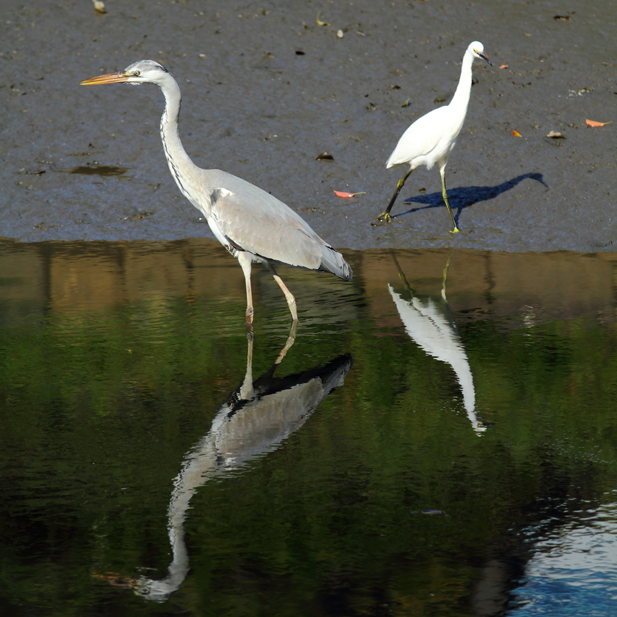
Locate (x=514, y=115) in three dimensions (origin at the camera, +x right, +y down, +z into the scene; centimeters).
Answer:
(279, -261, 2205)

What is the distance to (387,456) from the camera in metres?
7.45

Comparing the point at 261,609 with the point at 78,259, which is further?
the point at 78,259

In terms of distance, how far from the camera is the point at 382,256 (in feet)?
52.5

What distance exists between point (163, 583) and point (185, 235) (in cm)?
1182

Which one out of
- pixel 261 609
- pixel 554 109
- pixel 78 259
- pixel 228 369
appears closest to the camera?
pixel 261 609

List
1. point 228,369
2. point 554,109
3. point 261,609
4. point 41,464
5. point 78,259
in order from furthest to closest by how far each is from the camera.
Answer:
point 554,109, point 78,259, point 228,369, point 41,464, point 261,609

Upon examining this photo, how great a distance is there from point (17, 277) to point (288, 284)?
2.36m

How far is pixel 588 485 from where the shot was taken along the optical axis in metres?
6.82

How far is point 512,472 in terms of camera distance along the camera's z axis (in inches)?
279

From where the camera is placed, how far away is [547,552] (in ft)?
18.9

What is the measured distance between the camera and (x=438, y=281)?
14.1m

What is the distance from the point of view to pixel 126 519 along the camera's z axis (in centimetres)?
629

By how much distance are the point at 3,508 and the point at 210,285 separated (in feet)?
24.6

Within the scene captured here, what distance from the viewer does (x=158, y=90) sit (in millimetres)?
23187

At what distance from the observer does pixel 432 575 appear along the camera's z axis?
552cm

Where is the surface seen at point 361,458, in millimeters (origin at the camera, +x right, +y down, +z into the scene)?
(243, 682, 7406)

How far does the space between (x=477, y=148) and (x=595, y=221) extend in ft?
11.5

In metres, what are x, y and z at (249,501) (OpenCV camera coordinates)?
(-0.24, 0.78, 6.57)

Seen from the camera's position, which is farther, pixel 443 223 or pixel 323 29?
pixel 323 29

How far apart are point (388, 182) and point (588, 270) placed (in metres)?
5.30

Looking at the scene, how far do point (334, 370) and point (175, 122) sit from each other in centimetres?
349
